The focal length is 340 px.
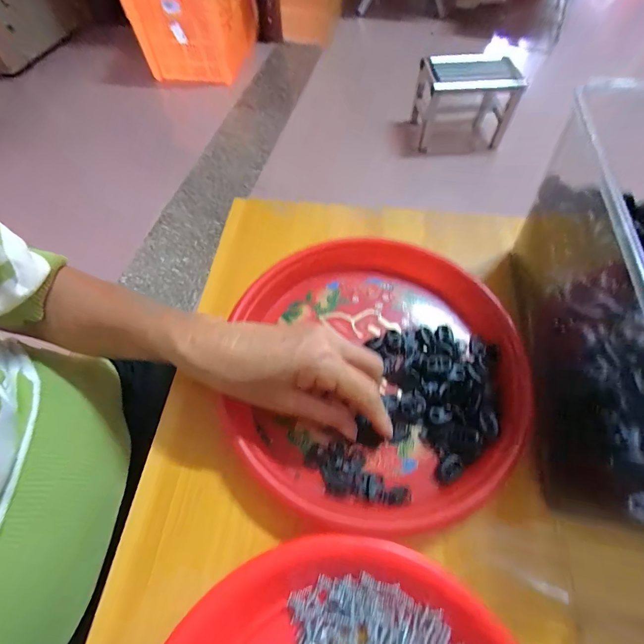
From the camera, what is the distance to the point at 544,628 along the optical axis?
0.219 metres

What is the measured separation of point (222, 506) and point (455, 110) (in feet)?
5.107

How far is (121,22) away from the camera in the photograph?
1388 mm

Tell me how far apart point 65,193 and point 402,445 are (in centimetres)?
219.3

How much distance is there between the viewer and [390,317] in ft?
1.027

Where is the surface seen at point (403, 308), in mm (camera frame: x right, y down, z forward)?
(76, -12, 317)

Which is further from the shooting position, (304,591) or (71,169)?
(71,169)

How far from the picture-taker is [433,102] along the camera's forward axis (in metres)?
1.287

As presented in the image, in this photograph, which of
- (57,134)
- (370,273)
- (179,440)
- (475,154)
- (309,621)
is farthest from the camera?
(57,134)

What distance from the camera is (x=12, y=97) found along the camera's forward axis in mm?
1590

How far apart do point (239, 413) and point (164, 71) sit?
1.754m

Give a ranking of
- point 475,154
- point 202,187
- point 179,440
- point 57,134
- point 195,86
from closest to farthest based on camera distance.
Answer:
point 179,440 → point 202,187 → point 475,154 → point 195,86 → point 57,134

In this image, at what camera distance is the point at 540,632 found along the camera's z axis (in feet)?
0.715

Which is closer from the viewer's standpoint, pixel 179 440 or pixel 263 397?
pixel 263 397

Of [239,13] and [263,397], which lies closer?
[263,397]

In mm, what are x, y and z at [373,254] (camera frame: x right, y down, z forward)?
(50, -65, 333)

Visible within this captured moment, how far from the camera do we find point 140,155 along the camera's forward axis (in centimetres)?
170.2

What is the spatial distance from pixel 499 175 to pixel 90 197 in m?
1.949

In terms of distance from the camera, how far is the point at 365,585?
8.29 inches

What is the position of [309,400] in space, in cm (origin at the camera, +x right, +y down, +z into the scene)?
(-0.8, 5.3, 23.0)

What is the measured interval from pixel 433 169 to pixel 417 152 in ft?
0.424

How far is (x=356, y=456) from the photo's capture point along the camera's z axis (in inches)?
9.95

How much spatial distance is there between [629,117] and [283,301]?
0.311m
